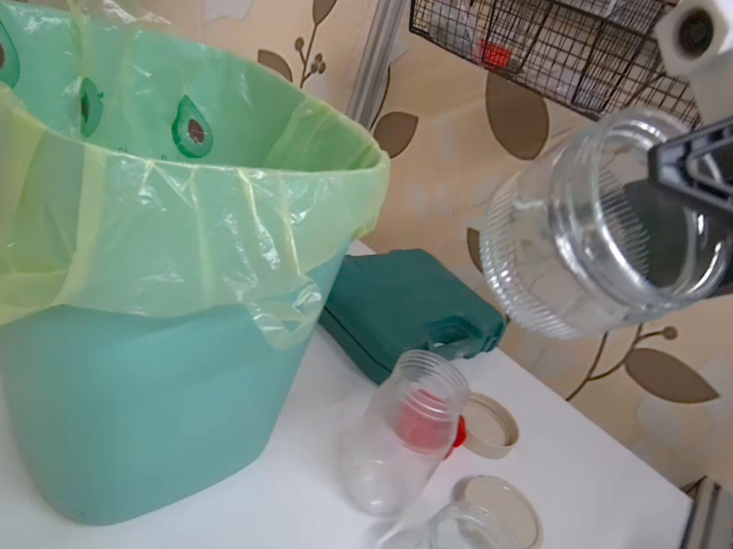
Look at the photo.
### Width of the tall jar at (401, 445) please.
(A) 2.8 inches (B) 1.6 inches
A

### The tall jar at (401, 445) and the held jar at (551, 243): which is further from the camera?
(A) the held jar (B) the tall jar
B

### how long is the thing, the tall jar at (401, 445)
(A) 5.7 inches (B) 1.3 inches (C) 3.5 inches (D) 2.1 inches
A

